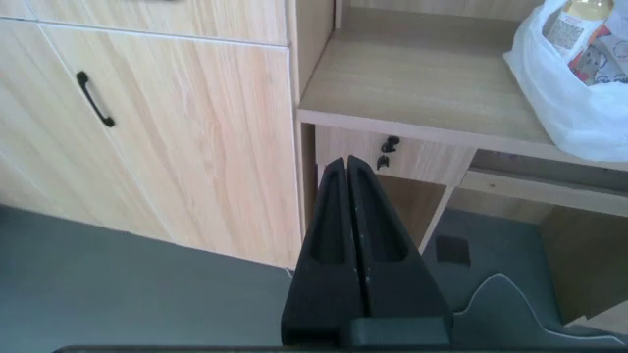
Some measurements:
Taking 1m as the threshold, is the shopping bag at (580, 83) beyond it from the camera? nope
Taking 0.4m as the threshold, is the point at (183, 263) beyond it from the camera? yep
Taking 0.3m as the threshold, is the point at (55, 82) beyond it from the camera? yep
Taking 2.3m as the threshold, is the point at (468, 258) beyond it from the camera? nope
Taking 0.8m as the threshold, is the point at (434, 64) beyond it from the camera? nope
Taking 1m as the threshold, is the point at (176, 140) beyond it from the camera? nope
